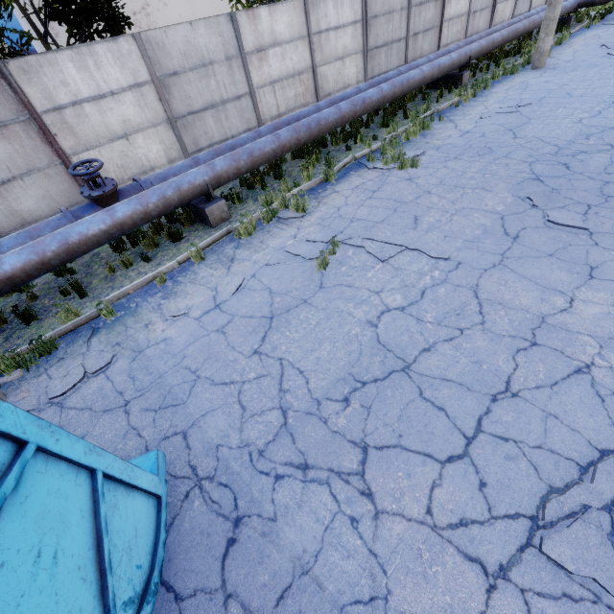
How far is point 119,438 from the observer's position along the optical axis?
3.80 metres

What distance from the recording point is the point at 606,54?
1261 centimetres

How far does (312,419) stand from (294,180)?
6631 millimetres

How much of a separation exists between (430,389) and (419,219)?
3.87 metres

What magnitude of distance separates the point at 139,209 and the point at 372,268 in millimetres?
4807

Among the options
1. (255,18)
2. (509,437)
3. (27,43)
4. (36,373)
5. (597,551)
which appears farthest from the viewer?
(27,43)

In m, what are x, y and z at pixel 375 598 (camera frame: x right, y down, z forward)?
(0.53, 2.27, 2.39)

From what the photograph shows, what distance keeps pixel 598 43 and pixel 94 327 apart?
23.0 meters

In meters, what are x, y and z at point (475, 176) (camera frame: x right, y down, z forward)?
(3.88, -3.01, 7.07)

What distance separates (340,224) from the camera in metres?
6.56

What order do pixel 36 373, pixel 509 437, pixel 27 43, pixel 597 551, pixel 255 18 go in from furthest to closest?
pixel 27 43 → pixel 255 18 → pixel 36 373 → pixel 509 437 → pixel 597 551

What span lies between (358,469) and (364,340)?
1668 mm

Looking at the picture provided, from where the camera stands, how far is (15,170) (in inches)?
272

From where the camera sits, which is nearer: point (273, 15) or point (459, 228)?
point (459, 228)

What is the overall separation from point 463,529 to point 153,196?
23.7ft

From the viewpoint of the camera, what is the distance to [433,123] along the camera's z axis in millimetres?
10250

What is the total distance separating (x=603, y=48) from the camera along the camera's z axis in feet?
43.9

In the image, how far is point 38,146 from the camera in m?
7.01

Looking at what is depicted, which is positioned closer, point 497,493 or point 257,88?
point 497,493

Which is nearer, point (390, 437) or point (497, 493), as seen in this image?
point (497, 493)

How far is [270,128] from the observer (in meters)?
8.63

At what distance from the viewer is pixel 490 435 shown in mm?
3082

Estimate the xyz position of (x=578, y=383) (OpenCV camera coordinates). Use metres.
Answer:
(2.92, 0.82, 3.29)
